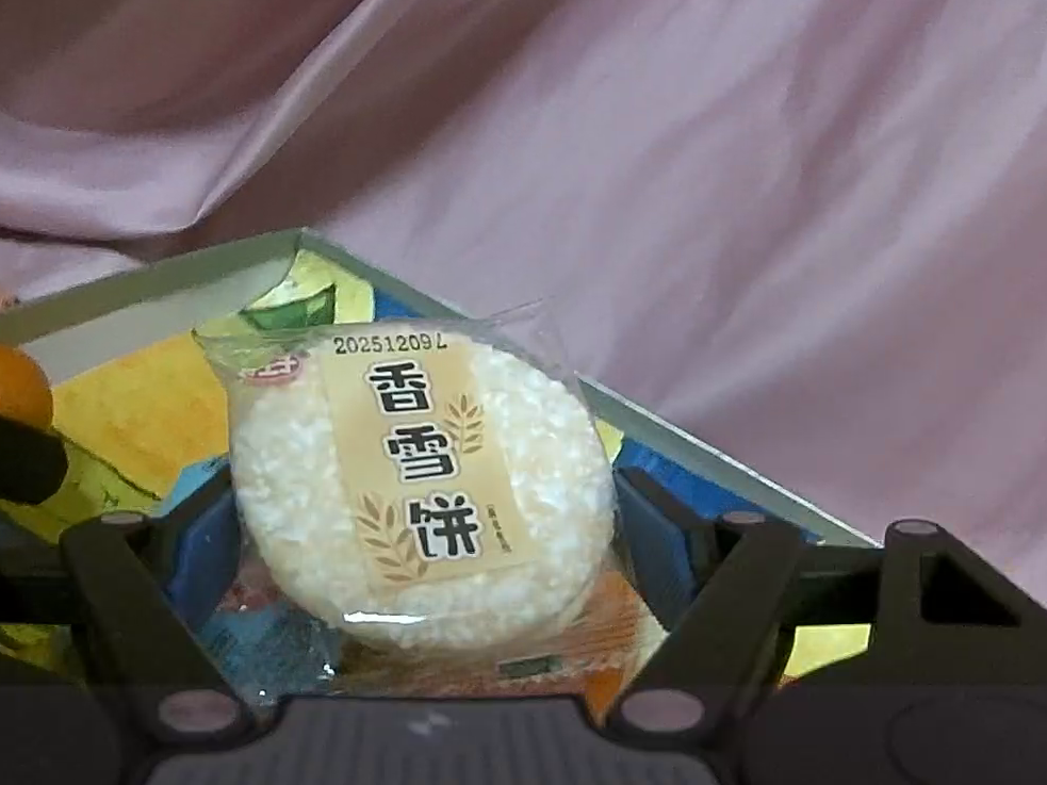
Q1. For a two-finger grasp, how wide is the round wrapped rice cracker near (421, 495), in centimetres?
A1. 6.2

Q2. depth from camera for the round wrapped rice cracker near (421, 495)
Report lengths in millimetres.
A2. 122

